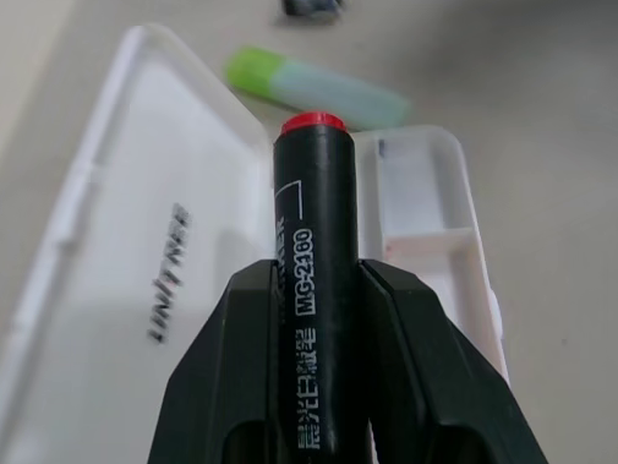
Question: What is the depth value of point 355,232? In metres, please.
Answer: I'd estimate 0.101 m.

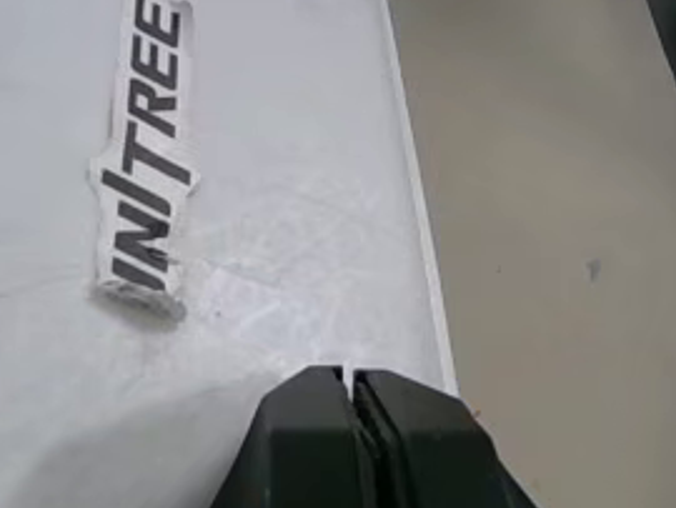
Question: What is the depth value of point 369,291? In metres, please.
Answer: I'd estimate 0.120 m.

